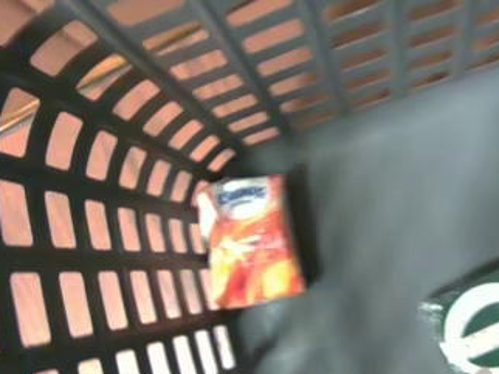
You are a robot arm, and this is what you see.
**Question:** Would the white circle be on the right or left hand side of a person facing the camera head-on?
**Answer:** Left

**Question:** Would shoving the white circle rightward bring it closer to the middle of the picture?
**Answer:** No

